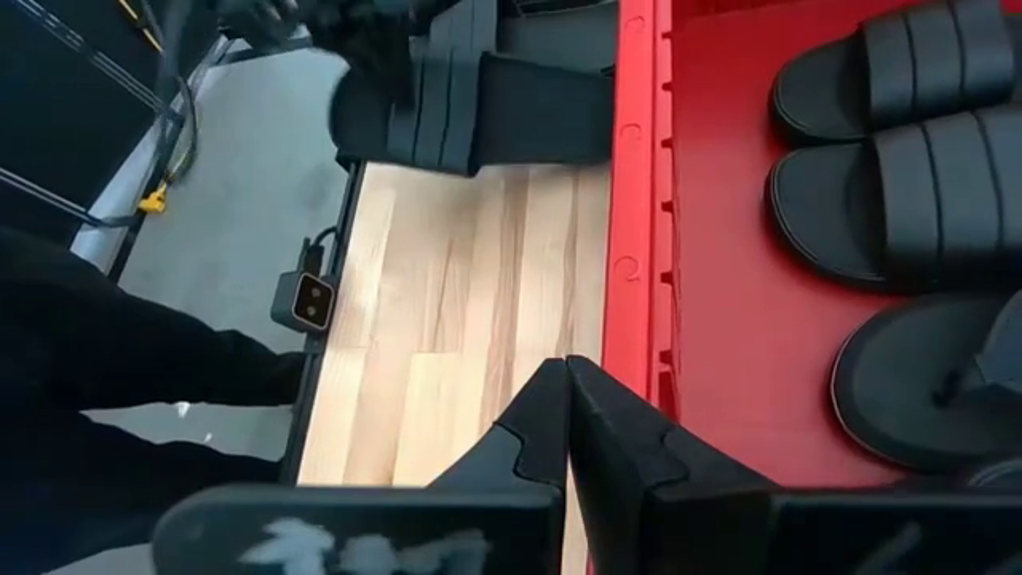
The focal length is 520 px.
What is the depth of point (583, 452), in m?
0.09
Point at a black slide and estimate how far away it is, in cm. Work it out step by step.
Pixel: (896, 206)
Opposite edges: (892, 130), (902, 291)
Span in pixels = sqrt((902 - 892)**2 + (291 - 130)**2) = 161 px
Actual span ~ 10.6 cm
Distance = focal length * actual span / span in pixels = 520 * 10.6 / 161 = 34.2 cm
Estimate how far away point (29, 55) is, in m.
1.78
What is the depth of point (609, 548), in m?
0.08
